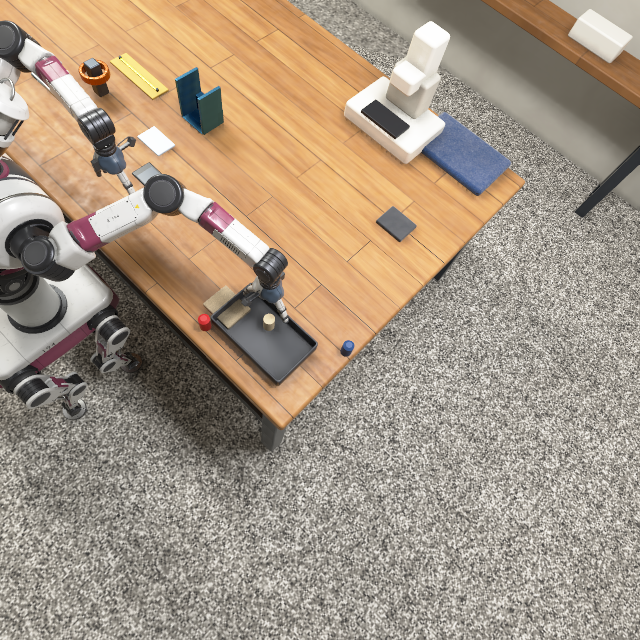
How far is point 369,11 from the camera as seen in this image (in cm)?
343.4

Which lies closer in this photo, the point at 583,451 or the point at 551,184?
the point at 583,451

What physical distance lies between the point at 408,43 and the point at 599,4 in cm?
127.5

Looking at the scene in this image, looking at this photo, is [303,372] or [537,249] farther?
[537,249]

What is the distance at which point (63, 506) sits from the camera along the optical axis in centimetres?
195.0

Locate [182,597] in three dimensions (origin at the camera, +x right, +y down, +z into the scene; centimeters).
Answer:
(-54.7, 110.4, 187.7)

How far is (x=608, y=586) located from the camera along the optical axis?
209.2cm

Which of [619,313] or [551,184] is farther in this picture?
[551,184]

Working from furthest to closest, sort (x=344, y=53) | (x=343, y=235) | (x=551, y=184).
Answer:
(x=551, y=184)
(x=344, y=53)
(x=343, y=235)

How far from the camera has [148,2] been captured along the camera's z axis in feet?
6.704

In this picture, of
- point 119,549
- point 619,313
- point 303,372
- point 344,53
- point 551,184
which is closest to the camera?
point 303,372

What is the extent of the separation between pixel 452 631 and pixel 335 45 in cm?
254.7

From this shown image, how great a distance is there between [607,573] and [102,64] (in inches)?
116.84

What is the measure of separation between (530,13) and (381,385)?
2.065m

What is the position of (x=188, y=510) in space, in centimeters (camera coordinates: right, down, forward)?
(-55.8, 80.9, 200.3)

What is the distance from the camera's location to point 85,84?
1.819m

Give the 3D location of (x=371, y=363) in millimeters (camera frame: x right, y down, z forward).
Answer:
(259, 218, 2369)

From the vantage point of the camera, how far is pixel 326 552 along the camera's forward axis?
2005 millimetres

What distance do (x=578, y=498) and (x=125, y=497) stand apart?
2.059 metres

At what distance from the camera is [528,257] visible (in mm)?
2752

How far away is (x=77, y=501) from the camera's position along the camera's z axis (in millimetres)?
1964

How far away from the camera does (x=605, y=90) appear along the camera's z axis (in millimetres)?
2694

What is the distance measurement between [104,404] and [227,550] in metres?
0.841
